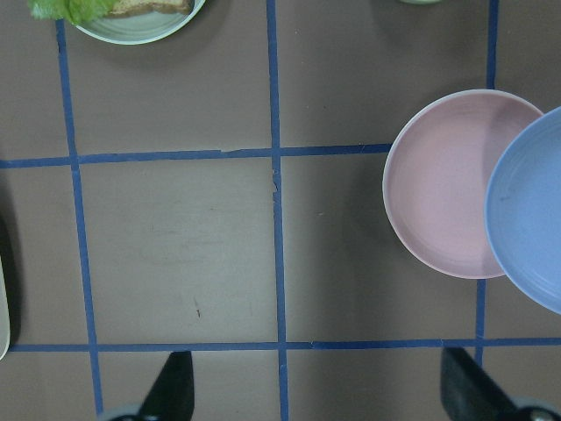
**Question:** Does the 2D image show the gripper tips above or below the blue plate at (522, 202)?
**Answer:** below

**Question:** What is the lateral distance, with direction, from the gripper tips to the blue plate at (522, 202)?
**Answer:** right by 0.229m

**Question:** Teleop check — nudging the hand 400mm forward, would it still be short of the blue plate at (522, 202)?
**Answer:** no

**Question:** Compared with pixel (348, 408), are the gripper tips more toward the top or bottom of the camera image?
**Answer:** top

